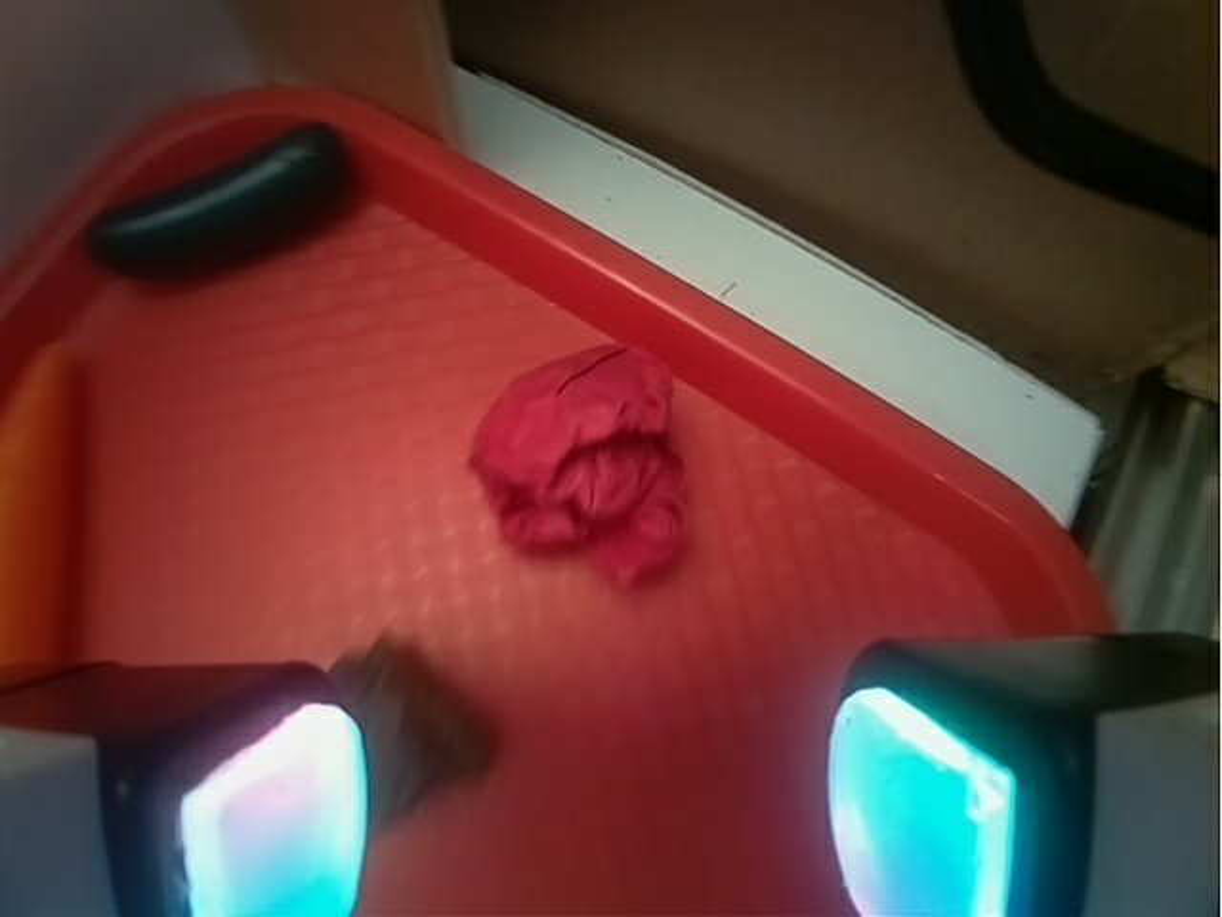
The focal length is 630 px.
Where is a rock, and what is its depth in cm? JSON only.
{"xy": [411, 726], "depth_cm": 12.9}
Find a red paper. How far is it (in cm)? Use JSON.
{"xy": [583, 465], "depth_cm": 12.7}
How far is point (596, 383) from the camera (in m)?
0.130
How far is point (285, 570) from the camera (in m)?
0.151
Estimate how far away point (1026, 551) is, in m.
0.148
